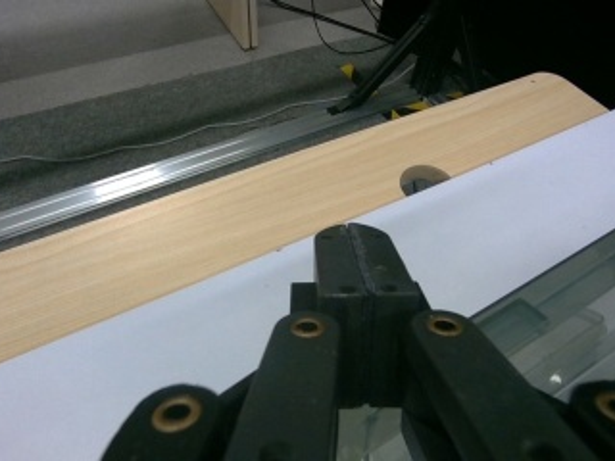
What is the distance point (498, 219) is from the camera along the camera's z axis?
0.318 m

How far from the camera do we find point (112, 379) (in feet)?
0.779

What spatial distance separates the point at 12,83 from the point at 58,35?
307 millimetres

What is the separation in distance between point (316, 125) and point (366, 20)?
75.2cm

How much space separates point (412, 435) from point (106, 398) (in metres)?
0.212

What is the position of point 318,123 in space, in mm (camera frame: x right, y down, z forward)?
(35, -342, 1338)

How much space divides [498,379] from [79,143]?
145.7cm

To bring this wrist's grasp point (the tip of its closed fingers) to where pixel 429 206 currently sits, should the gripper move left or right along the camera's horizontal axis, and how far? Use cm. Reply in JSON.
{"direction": "right", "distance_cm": 8.3}

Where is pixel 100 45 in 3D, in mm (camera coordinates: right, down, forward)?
(-782, -704, 1586)

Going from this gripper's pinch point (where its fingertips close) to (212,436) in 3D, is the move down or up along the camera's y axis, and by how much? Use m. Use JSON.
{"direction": "down", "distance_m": 0.019}

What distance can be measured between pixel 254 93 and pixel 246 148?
318 millimetres

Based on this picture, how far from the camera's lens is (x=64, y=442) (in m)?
0.218

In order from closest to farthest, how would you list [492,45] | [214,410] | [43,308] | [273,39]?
[214,410]
[43,308]
[492,45]
[273,39]

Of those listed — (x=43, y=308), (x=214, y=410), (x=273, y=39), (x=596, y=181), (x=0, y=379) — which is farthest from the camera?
(x=273, y=39)

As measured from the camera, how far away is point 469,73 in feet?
4.025

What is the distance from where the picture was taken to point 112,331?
25.3 cm

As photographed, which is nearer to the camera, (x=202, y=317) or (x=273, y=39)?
(x=202, y=317)

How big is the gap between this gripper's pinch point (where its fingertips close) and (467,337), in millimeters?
48

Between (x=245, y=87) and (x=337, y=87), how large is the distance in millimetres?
331

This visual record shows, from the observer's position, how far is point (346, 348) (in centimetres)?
8.2

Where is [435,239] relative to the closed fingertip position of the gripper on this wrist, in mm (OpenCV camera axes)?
(82, -1, 192)

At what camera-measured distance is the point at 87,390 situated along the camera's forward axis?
23.3 centimetres

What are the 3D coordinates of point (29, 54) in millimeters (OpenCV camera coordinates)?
(-1010, -640, 1525)

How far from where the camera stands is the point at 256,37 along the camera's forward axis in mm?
1590

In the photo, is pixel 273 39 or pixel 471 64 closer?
pixel 471 64

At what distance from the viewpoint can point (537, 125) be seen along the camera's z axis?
1.358ft

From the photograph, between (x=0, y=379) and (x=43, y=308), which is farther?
(x=43, y=308)
